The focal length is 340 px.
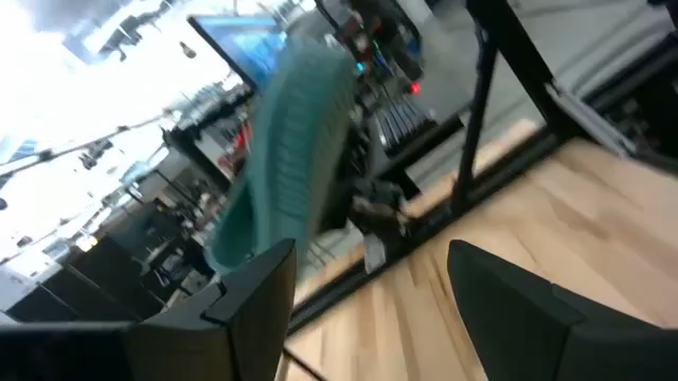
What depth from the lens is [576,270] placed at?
0.41 m

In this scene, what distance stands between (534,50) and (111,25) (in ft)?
14.46

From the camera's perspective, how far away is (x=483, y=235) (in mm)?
566

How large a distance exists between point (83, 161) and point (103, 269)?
1355mm

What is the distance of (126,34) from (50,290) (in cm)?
313.6

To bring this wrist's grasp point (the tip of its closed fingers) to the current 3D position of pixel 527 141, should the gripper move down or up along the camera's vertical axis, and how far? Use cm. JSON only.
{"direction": "up", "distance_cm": 11.8}

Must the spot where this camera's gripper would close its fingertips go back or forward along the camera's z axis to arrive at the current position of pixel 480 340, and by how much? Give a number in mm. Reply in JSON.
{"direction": "back", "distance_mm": 24}

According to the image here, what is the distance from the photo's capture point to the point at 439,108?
968 mm

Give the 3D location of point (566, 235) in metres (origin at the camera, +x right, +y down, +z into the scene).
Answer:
(0.298, 0.055, 0.452)

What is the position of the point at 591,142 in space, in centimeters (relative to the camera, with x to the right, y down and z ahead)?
(40.0, -8.3, 54.5)

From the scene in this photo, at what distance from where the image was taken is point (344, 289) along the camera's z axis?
0.73 metres

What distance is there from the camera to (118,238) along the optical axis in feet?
14.04

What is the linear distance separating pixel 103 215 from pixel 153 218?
55.9 centimetres

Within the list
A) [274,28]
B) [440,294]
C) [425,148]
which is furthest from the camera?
[274,28]

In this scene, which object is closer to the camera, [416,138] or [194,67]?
[416,138]

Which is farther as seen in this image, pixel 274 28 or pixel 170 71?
pixel 170 71

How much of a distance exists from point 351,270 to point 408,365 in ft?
1.01

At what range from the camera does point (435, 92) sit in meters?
1.08

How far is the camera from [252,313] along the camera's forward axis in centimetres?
6.8

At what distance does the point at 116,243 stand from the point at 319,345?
4.58 meters

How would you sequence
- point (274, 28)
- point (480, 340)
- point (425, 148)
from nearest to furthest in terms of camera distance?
1. point (480, 340)
2. point (425, 148)
3. point (274, 28)

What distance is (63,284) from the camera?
4.12 meters

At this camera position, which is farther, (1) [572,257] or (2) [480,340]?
(1) [572,257]

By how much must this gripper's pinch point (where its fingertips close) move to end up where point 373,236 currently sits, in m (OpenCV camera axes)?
(0.060, 0.076, 0.659)

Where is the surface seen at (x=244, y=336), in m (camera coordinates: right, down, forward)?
(-0.018, 0.027, 0.064)

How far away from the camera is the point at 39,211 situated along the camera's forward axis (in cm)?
399.6

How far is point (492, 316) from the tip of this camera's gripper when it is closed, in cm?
4.0
